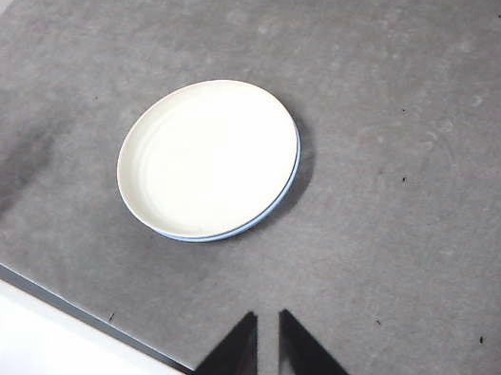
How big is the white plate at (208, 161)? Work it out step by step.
Actual size ≈ 19.7 cm
Edge pixels: (145, 223), (273, 96)
Apparent size = √((273 - 145)² + (223 - 96)²) = 180 px
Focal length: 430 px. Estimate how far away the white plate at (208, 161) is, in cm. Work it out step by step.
Depth = focal length · actual size / apparent size = 430 · 19.7 / 180 = 47.1 cm
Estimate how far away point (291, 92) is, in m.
0.518
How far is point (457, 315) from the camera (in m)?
0.364
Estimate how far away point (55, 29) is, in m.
0.697
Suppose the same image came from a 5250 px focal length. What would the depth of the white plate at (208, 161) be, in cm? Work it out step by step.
Depth = focal length · actual size / apparent size = 5250 · 19.7 / 180 = 574.6 cm
